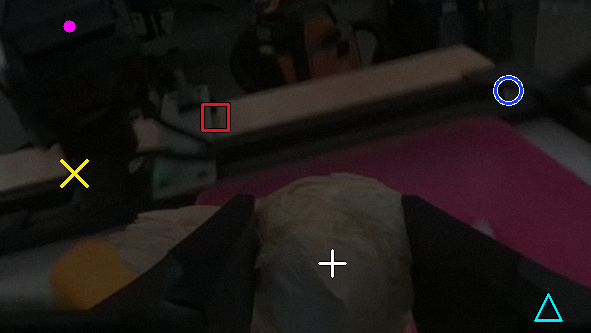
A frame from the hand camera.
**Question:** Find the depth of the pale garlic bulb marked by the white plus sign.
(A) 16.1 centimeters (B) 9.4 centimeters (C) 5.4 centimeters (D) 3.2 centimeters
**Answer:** (B)

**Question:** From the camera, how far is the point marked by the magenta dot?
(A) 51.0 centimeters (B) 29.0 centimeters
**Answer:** (B)

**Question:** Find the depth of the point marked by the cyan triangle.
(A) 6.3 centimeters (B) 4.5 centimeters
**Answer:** (A)

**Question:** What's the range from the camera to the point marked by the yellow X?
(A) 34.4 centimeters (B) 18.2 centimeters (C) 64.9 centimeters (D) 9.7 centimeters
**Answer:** (A)

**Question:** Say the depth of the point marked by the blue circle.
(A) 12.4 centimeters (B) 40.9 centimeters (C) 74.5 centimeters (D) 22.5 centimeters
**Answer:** (B)

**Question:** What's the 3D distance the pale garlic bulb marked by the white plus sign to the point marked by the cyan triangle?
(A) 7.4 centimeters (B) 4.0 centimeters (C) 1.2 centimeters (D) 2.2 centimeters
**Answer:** (B)

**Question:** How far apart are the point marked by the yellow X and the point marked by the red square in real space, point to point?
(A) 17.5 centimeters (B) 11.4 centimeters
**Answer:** (A)

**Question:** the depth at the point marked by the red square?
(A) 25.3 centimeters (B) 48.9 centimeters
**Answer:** (B)

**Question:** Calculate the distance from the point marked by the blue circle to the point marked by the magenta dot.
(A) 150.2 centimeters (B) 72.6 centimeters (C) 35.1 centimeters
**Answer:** (C)

